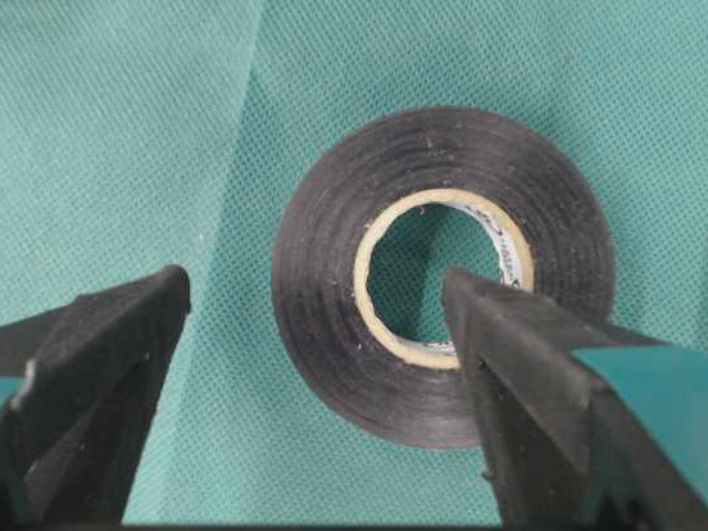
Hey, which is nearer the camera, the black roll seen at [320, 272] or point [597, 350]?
Point [597, 350].
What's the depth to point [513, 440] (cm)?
12.5 cm.
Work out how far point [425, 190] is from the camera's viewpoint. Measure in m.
0.171 m.
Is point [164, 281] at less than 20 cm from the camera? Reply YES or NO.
YES.
